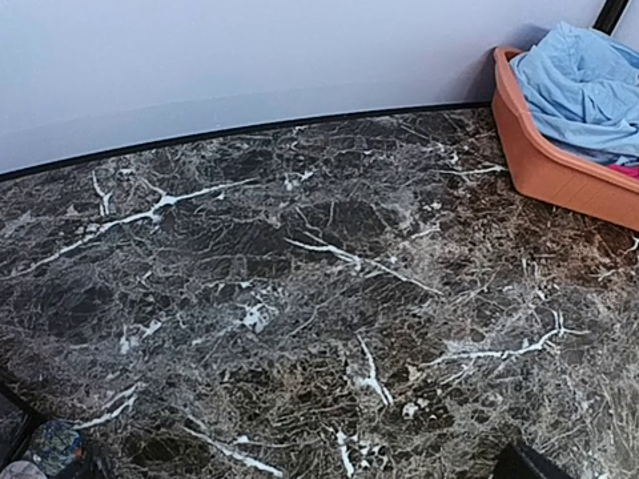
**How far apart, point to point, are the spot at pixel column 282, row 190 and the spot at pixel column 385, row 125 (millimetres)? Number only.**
203

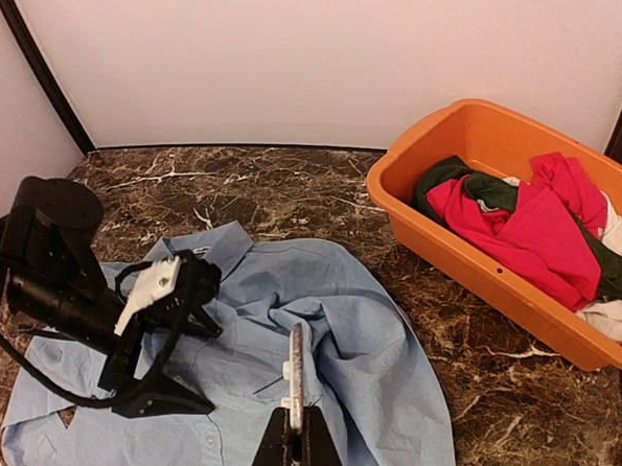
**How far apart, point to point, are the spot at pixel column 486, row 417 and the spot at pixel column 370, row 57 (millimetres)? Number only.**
509

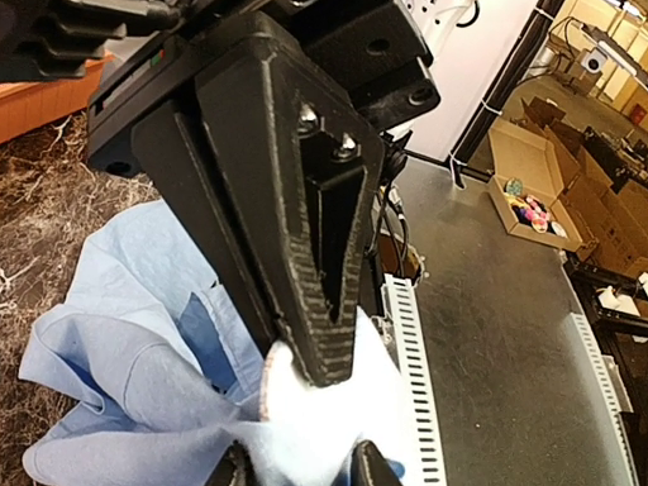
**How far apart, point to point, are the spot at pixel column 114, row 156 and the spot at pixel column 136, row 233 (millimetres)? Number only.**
335

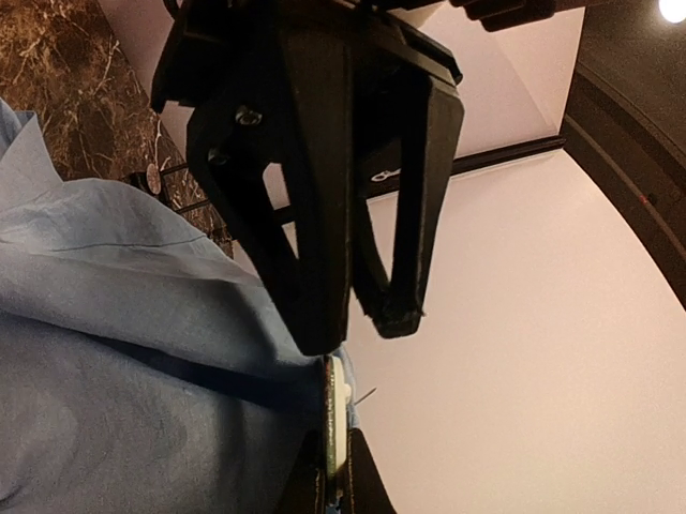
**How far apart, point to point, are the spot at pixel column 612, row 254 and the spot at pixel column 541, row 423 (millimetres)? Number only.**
434

